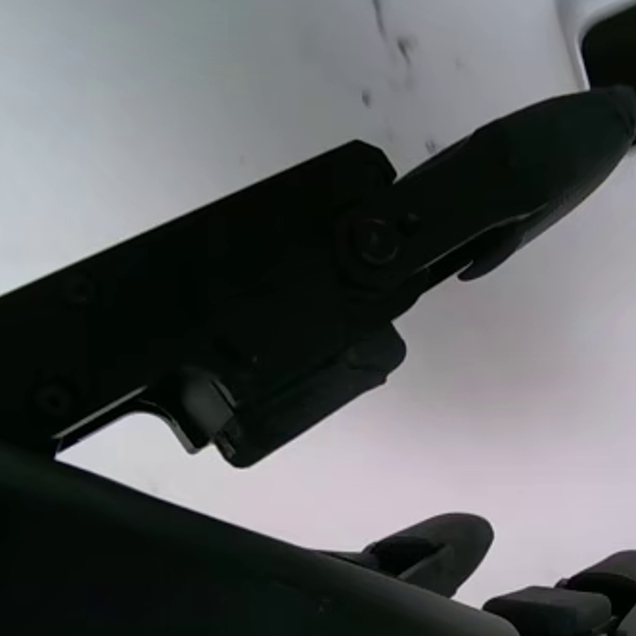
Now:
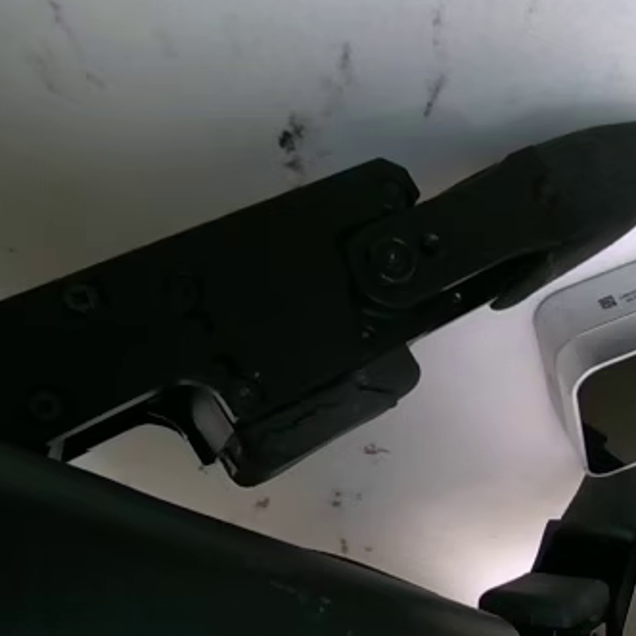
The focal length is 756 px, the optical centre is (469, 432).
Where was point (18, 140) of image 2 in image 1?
out of view
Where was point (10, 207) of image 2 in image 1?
out of view
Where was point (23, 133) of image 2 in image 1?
out of view
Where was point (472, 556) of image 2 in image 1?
[510, 288]
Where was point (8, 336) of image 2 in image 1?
on the gripper
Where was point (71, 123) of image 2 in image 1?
out of view
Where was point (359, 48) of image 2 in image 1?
out of view
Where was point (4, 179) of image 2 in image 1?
out of view
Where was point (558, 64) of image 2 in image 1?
out of view
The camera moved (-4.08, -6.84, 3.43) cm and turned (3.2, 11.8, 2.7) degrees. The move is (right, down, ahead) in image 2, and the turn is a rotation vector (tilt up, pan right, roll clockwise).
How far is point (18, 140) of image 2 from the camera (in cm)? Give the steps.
In image 1: out of view, so can't triangulate
Depth ≈ 9.6 cm
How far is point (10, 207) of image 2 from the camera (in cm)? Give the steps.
In image 1: out of view, so can't triangulate
Depth ≈ 10.2 cm
